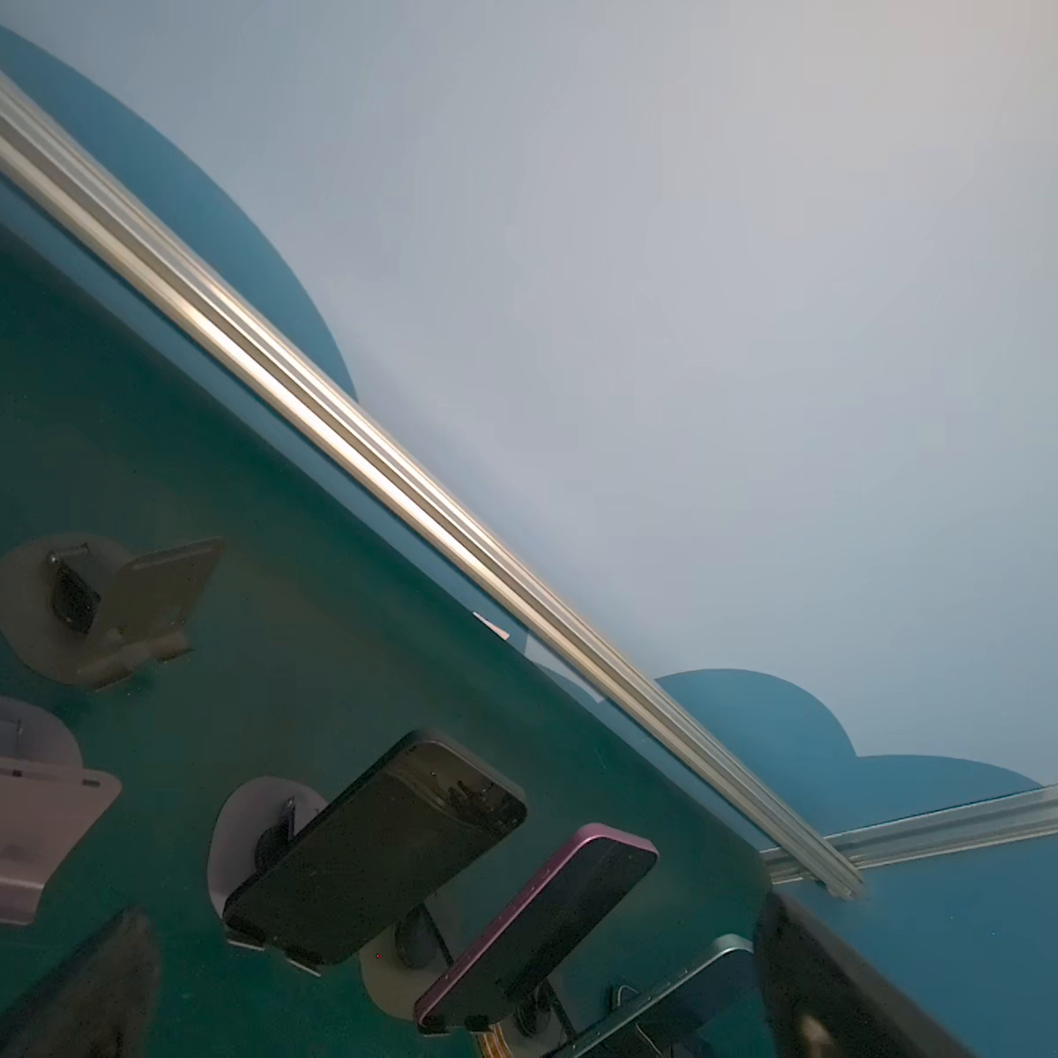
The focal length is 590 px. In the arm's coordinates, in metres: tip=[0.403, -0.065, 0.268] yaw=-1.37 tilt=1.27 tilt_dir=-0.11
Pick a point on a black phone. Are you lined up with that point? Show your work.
Black phone: pixel (427, 809)
Spot straight below the gripper: (2, 1037)
Gap right in the picture ≈ 0.096 m
Gap up in the picture ≈ 0.069 m
Picture right, in the arm's axes = (cos(yaw), sin(yaw)) = (cos(-1.37), sin(-1.37)) = (0.199, -0.980)
Picture up, in the arm's axes = (-sin(yaw), cos(yaw)) = (0.980, 0.199)
Move = gap right × picture right + gap up × picture up = 0.096 × (0.199, -0.980) + 0.069 × (0.980, 0.199) = (0.087, -0.080) m
Goal = tip + move = (0.403, -0.065) + (0.087, -0.080) = (0.490, -0.145) m
Length of the move = √(0.087² + (-0.080)²) = 0.118 m
Lined up (within 0.02 m)? 0.118 ≥ 0.02, so no
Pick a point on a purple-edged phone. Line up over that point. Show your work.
Purple-edged phone: pixel (603, 861)
Spot straight below the gripper: (2, 1037)
Gap right in the picture ≈ 0.200 m
Gap up in the picture ≈ 0.065 m
Picture right, in the arm's axes = (cos(yaw), sin(yaw)) = (cos(-1.37), sin(-1.37)) = (0.199, -0.980)
Picture up, in the arm's axes = (-sin(yaw), cos(yaw)) = (0.980, 0.199)
Move = gap right × picture right + gap up × picture up = 0.200 × (0.199, -0.980) + 0.065 × (0.980, 0.199) = (0.104, -0.183) m
Goal = tip + move = (0.403, -0.065) + (0.104, -0.183) = (0.507, -0.248) m
Length of the move = √(0.104² + (-0.183)²) = 0.210 m
Already lined up (within 0.02 m)? 0.210 ≥ 0.02, so no
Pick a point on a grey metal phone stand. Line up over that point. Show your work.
Grey metal phone stand: pixel (127, 604)
Spot straight below the gripper: (2, 1037)
Gap right in the picture ≈ -0.026 m (measured parallel to the ground, though from here the point appears right of the landing spot)
Gap up in the picture ≈ 0.147 m
Picture right, in the arm's axes = (cos(yaw), sin(yaw)) = (cos(-1.37), sin(-1.37)) = (0.199, -0.980)
Picture up, in the arm's axes = (-sin(yaw), cos(yaw)) = (0.980, 0.199)
Move = gap right × picture right + gap up × picture up = -0.026 × (0.199, -0.980) + 0.147 × (0.980, 0.199) = (0.139, 0.055) m
Goal = tip + move = (0.403, -0.065) + (0.139, 0.055) = (0.542, -0.010) m
Length of the move = √(0.139² + 0.055²) = 0.149 m
Already lined up (within 0.02 m)? 0.149 ≥ 0.02, so no
